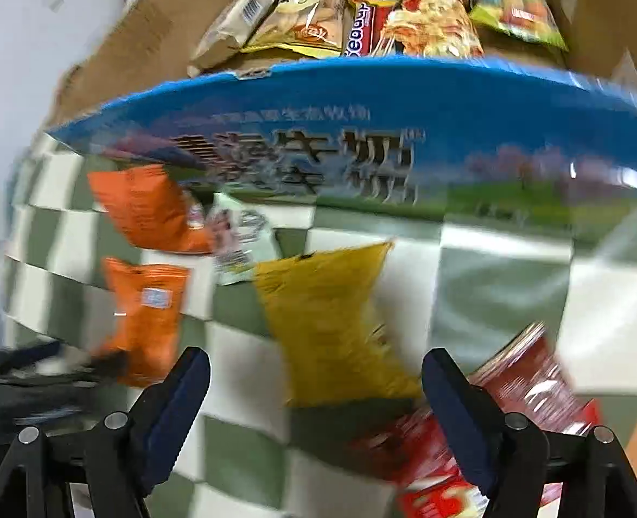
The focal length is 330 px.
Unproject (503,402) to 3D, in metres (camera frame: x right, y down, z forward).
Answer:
(0.097, 0.075, 0.145)

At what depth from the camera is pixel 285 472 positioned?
192 millimetres

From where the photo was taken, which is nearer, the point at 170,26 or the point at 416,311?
the point at 416,311

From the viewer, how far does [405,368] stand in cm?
16.9

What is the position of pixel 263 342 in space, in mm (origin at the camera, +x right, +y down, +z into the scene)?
(-34, 52, 204)

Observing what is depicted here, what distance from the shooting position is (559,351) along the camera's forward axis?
142 millimetres

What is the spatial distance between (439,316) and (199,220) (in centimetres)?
16.1

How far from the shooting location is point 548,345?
0.14 m

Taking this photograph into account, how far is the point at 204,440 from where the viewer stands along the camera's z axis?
0.21 m

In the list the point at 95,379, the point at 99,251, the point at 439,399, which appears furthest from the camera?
the point at 99,251

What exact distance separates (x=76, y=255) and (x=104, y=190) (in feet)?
0.46

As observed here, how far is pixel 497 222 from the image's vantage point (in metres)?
0.16

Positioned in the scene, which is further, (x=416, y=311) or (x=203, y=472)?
(x=203, y=472)

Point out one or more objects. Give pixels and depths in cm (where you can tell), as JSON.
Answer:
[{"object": "cardboard box", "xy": [425, 139]}, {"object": "small white packet", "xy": [240, 241], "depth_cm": 20.7}, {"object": "yellow bag", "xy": [332, 323], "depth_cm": 17.9}, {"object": "orange bags", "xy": [143, 209], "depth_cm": 18.9}]

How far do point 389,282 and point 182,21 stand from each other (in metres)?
0.28

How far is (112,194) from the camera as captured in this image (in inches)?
7.29

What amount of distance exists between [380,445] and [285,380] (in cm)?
7.0

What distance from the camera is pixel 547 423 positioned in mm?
133
